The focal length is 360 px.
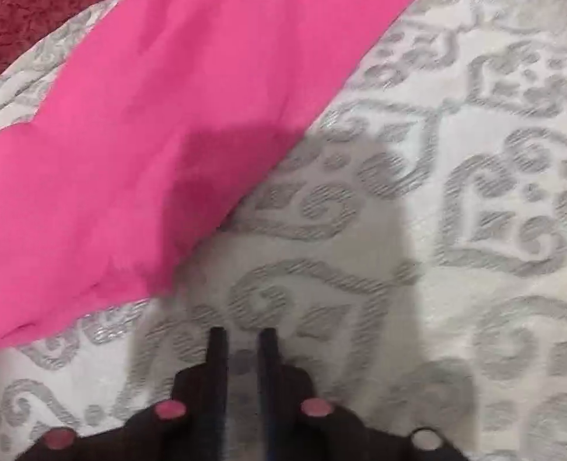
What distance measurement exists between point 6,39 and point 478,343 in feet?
1.528

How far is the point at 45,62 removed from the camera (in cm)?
25.9

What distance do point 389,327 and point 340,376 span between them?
2.4 centimetres

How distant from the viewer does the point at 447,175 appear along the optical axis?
144 mm

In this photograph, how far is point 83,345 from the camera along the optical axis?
0.139 m

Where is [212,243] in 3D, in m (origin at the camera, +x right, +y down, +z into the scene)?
(-0.031, 0.006, 0.154)

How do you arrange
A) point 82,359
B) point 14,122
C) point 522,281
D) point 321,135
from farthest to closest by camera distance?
point 14,122 > point 321,135 > point 82,359 > point 522,281

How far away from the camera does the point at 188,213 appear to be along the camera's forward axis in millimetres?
148

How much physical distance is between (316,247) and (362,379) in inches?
2.14

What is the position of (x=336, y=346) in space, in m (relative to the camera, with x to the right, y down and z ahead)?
(0.019, 0.040, 0.119)

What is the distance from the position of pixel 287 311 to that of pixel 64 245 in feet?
0.357

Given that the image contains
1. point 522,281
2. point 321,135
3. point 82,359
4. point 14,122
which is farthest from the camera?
point 14,122

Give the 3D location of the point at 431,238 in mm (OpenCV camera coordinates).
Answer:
(58, 3, 131)

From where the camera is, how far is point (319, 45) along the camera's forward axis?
0.608 ft

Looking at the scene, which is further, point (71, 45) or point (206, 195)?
point (71, 45)

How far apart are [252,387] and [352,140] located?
0.386 feet

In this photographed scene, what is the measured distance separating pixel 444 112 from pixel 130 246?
0.163 meters

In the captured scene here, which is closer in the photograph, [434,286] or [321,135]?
[434,286]

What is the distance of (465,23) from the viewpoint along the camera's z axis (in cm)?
19.9

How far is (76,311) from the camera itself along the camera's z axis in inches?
5.71

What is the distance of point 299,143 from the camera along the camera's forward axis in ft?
0.569

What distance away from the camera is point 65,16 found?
0.285m
